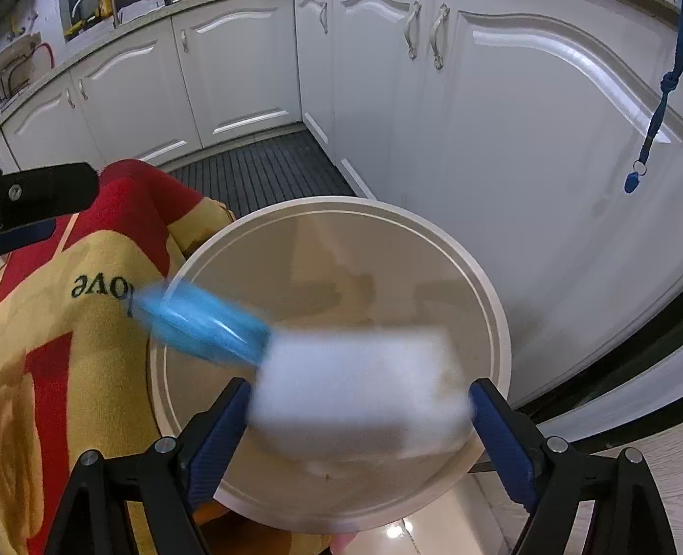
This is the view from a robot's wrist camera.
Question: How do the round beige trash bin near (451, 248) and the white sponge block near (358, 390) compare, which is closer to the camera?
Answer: Looks like the white sponge block.

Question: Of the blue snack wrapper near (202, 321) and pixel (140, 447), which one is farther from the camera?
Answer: The blue snack wrapper near (202, 321) sits farther back.

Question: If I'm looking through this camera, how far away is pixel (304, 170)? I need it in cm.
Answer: I'd estimate 107.2cm.

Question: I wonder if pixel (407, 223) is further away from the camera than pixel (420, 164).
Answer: No

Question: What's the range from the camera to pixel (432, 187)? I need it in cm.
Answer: Roughly 49.0cm from the viewpoint.

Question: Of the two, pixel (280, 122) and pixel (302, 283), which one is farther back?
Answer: Pixel (280, 122), I'd say.

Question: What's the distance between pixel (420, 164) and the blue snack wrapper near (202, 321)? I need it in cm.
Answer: I get 46.0cm.

